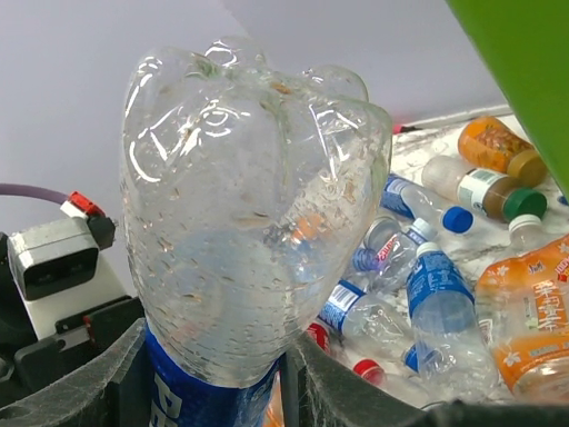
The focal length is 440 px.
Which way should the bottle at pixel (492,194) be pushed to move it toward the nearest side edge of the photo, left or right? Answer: Right.
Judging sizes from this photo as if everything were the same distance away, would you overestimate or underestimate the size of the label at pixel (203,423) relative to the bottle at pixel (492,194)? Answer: Overestimate.
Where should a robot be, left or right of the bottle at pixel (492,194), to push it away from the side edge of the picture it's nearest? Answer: Right.
